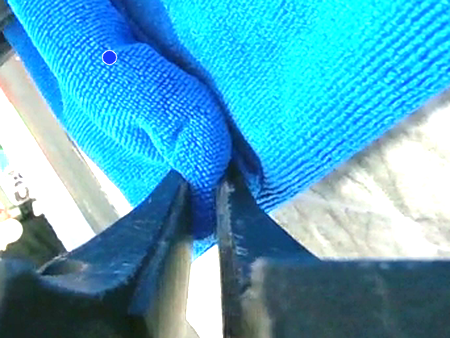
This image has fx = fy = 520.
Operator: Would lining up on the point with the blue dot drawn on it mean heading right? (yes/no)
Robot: no
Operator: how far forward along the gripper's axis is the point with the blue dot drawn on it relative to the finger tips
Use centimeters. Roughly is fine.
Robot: roughly 1 centimetre
